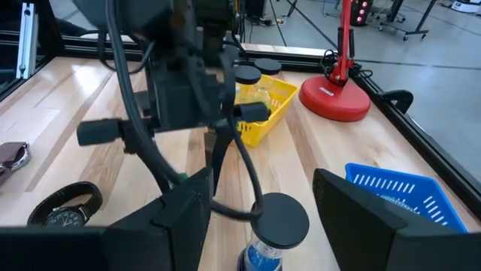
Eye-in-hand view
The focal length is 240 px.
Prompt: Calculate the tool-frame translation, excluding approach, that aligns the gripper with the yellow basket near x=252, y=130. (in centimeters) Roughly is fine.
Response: It's 1 cm to the right and 6 cm down in the gripper's frame.

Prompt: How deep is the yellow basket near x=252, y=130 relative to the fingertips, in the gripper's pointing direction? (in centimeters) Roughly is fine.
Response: Roughly 25 cm ahead of the tips.

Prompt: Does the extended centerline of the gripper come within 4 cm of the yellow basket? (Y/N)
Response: N

